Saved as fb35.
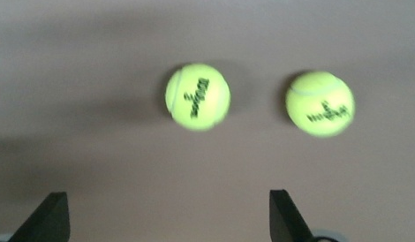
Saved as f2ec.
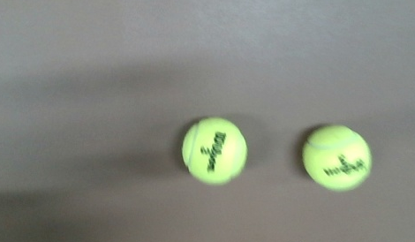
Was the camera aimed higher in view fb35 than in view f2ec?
no
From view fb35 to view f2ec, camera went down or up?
up
